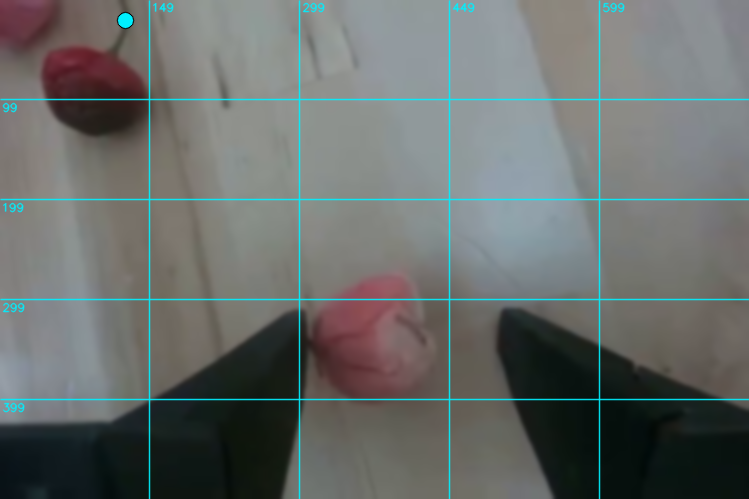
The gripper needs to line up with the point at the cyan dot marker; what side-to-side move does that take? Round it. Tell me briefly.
8 centimetres left, approximately.
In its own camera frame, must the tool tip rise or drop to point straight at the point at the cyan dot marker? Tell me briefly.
Up, as the camera sees it.
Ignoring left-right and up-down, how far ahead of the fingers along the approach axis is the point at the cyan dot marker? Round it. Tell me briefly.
Close to 5 centimetres.
